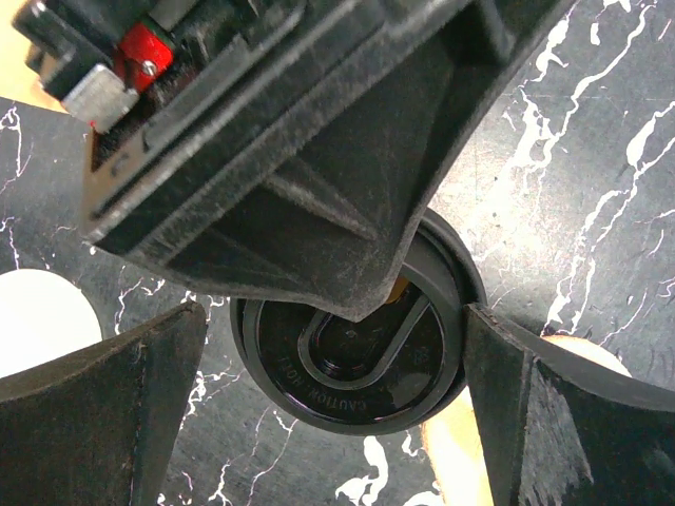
Please tell me the depth of the spot at [149, 190] as seen from the camera.
a: 4.5 inches b: 2.4 inches
b
distance camera the spot at [141, 442]
a: 9.3 inches b: 4.2 inches
b
How far into the scene is the spot at [441, 325], counting from the camera?
a: 5.4 inches b: 2.8 inches c: 1.4 inches d: 10.5 inches
a
the depth at the spot at [628, 381]?
a: 2.3 inches b: 3.2 inches
b
How far is the spot at [242, 446] from me, looking through this camera?
a: 19.6 inches b: 11.4 inches c: 33.7 inches d: 6.6 inches
b
What is the Euclidean distance between the spot at [615, 199] and the spot at [149, 190]?
a: 10.3 inches b: 14.7 inches
a
How far is the spot at [615, 199] from me, looking through this camera?
a: 5.9 inches b: 9.8 inches
b
